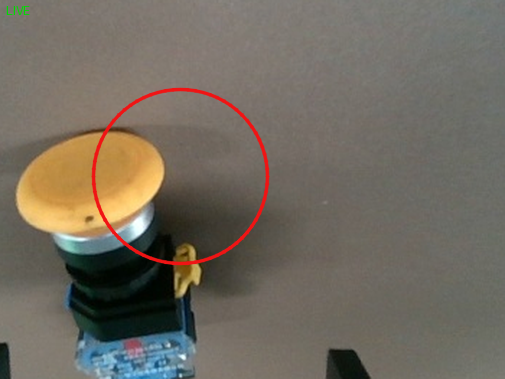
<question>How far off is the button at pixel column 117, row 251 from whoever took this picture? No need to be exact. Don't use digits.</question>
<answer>One hundred forty-three millimetres.</answer>
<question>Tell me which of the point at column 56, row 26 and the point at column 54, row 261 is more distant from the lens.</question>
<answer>The point at column 54, row 261.</answer>
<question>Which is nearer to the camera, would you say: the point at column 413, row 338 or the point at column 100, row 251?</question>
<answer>The point at column 100, row 251.</answer>
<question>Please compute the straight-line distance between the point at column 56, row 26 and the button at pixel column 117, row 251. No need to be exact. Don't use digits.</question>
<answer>Fifty-nine millimetres.</answer>
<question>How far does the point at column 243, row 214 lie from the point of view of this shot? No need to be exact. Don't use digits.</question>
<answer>One hundred seventy-seven millimetres.</answer>
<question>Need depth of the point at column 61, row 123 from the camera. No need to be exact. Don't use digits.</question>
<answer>One hundred fifty millimetres.</answer>
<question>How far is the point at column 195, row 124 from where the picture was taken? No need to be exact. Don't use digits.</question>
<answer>One hundred fifty-six millimetres.</answer>
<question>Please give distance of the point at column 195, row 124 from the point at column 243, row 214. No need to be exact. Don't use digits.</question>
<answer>Thirty-five millimetres.</answer>
